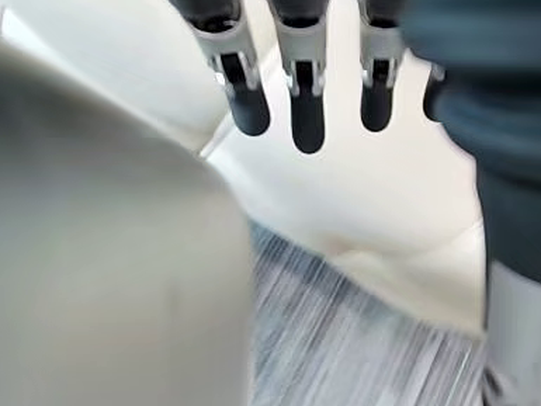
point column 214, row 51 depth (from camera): 138 mm
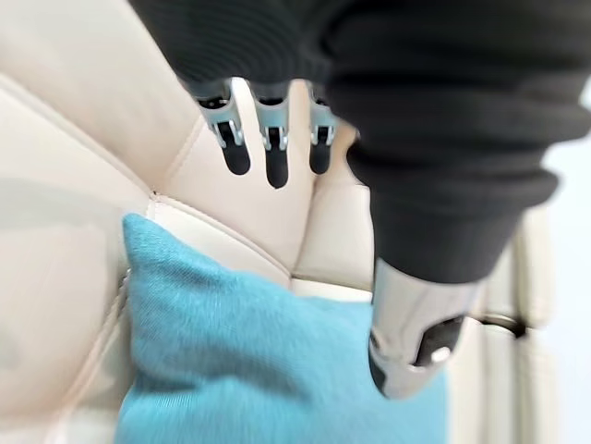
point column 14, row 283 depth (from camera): 154 mm
